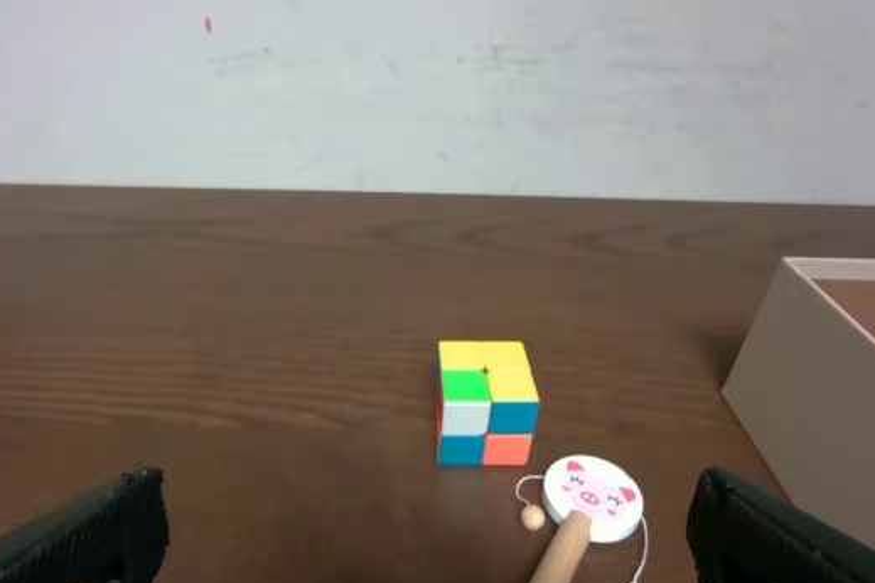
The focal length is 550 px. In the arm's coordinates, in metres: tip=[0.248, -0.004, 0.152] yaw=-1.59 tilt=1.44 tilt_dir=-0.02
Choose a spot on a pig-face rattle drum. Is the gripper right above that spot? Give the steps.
Pig-face rattle drum: pixel (594, 502)
Going straight down, the gripper lands: below the picture
Offset right in the picture ≈ 0.093 m
Offset up in the picture ≈ 0.114 m
Picture right, in the arm's axes = (cos(yaw), sin(yaw)) = (cos(-1.59), sin(-1.59)) = (-0.019, -1.000)
Picture up, in the arm's axes = (-sin(yaw), cos(yaw)) = (1.000, -0.019)
Move = offset right · picture right + offset up · picture up = 0.093 · (-0.019, -1.000) + 0.114 · (1.000, -0.019) = (0.112, -0.095) m
New position = tip + move = (0.248, -0.004) + (0.112, -0.095) = (0.360, -0.099) m
Distance to move = √(0.112² + (-0.095)²) = 0.147 m
Lined up (within 0.02 m)? 0.147 ≥ 0.02, so no
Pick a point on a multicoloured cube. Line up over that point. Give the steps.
Multicoloured cube: pixel (489, 403)
Going straight down, the gripper lands: below the picture
Offset right in the picture ≈ 0.038 m
Offset up in the picture ≈ 0.144 m
Picture right, in the arm's axes = (cos(yaw), sin(yaw)) = (cos(-1.59), sin(-1.59)) = (-0.019, -1.000)
Picture up, in the arm's axes = (-sin(yaw), cos(yaw)) = (1.000, -0.019)
Move = offset right · picture right + offset up · picture up = 0.038 · (-0.019, -1.000) + 0.144 · (1.000, -0.019) = (0.143, -0.041) m
New position = tip + move = (0.248, -0.004) + (0.143, -0.041) = (0.391, -0.045) m
Distance to move = √(0.143² + (-0.041)²) = 0.149 m
Lined up to begin with (within 0.02 m)? 0.149 ≥ 0.02, so no
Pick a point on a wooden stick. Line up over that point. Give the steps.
Wooden stick: pixel (557, 566)
Going straight down, the gripper lands: below the picture
Offset right in the picture ≈ 0.067 m
Offset up in the picture ≈ 0.078 m
Picture right, in the arm's axes = (cos(yaw), sin(yaw)) = (cos(-1.59), sin(-1.59)) = (-0.019, -1.000)
Picture up, in the arm's axes = (-sin(yaw), cos(yaw)) = (1.000, -0.019)
Move = offset right · picture right + offset up · picture up = 0.067 · (-0.019, -1.000) + 0.078 · (1.000, -0.019) = (0.077, -0.068) m
New position = tip + move = (0.248, -0.004) + (0.077, -0.068) = (0.325, -0.072) m
Distance to move = √(0.077² + (-0.068)²) = 0.103 m
Lined up to begin with (within 0.02 m)? 0.103 ≥ 0.02, so no
